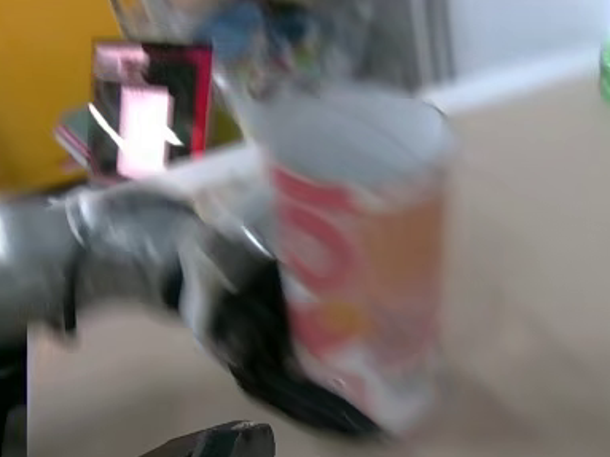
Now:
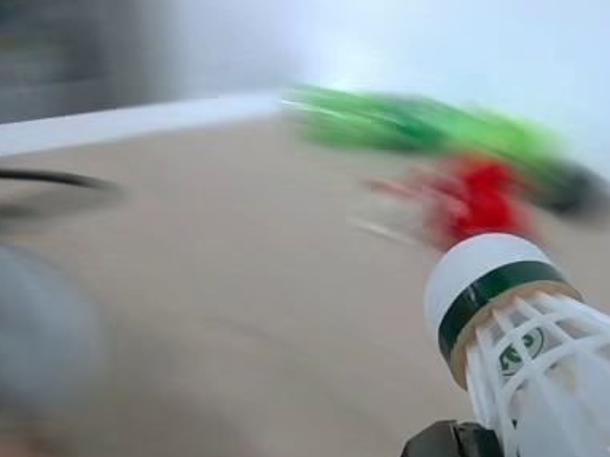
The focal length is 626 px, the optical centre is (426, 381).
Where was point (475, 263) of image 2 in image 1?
moved
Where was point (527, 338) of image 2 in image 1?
moved
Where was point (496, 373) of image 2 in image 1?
moved
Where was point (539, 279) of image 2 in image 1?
moved
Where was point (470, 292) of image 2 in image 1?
moved
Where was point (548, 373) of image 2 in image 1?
moved
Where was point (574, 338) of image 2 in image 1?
moved
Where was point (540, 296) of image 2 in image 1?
moved
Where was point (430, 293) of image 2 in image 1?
moved
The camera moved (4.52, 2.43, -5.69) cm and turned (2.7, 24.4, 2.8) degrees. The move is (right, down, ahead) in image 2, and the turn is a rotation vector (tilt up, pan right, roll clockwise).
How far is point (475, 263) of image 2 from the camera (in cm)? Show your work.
Match in image 1: it moved, so can't triangulate
Depth ~ 10.5 cm
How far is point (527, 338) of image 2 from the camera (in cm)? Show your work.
Match in image 1: it moved, so can't triangulate
Depth ~ 8.9 cm
